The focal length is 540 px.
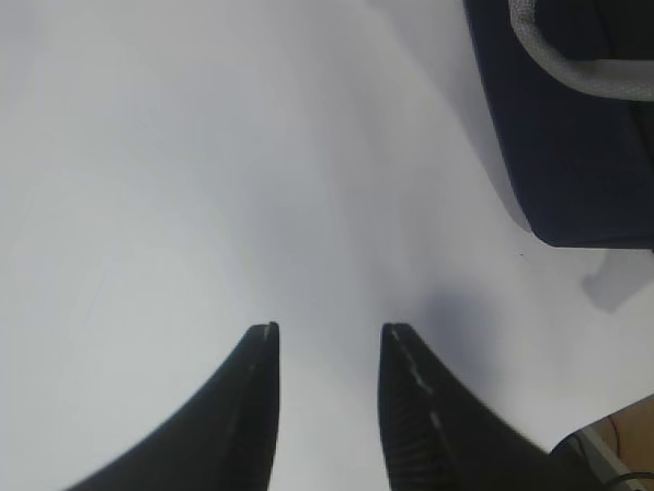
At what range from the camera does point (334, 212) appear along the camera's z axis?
357mm

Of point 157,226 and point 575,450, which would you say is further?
point 575,450

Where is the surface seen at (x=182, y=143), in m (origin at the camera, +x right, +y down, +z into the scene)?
(-0.093, -0.066, 0.343)

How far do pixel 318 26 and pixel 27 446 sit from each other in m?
0.320

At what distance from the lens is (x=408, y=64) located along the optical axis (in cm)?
36.1

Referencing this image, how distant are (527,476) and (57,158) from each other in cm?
33.7

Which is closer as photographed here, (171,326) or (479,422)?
(479,422)

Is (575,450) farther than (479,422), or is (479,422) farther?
(575,450)

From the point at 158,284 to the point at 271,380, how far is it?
26.0cm

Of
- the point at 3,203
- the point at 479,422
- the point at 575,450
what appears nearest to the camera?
the point at 479,422

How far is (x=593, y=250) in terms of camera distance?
0.382 meters

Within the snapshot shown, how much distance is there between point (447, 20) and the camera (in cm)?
36.4

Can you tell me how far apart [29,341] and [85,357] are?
0.115ft

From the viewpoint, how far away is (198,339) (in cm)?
34.7

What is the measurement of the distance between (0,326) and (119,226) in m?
0.092

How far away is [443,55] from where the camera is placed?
36.4 centimetres

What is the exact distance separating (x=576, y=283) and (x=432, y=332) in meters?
0.109

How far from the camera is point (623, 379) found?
38.9 centimetres

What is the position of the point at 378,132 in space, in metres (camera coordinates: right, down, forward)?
(0.035, -0.076, 0.360)

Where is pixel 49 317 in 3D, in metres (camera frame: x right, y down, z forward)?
(-0.170, 0.044, 0.335)

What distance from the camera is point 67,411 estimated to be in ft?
1.106

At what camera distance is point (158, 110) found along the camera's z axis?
340mm

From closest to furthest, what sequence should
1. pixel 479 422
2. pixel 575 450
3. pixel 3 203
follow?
pixel 479 422 → pixel 3 203 → pixel 575 450
